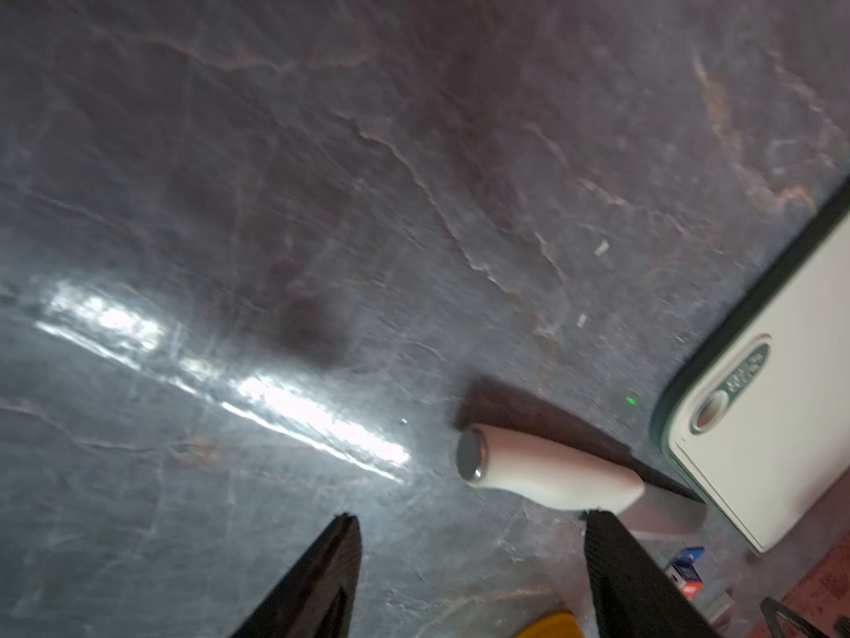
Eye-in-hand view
Is the gripper currently to the right of the knife, so that it must move left? no
How much further along its pointing direction must the tool tip go to reach the level of the knife? ~5.4 cm
